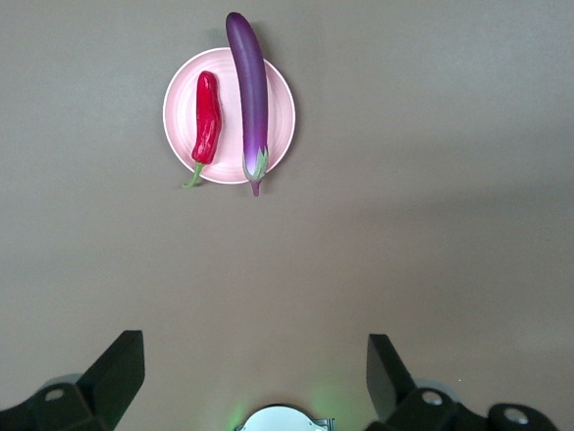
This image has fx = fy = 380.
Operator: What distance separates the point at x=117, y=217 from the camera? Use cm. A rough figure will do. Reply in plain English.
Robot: In camera coordinates, the point at x=117, y=217 has a depth of 63 cm.
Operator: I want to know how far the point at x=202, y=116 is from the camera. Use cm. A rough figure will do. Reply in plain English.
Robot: The distance from the camera to the point at x=202, y=116 is 55 cm.
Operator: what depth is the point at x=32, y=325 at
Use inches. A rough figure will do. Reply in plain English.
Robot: The point at x=32, y=325 appears at a camera distance of 27 in.
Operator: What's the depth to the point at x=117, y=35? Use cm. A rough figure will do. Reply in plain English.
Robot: The distance from the camera to the point at x=117, y=35 is 56 cm.
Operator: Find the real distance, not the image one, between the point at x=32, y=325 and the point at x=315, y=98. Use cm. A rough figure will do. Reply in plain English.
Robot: Straight-line distance, the point at x=32, y=325 to the point at x=315, y=98: 65 cm.
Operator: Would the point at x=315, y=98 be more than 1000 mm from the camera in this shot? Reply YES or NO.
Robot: NO.
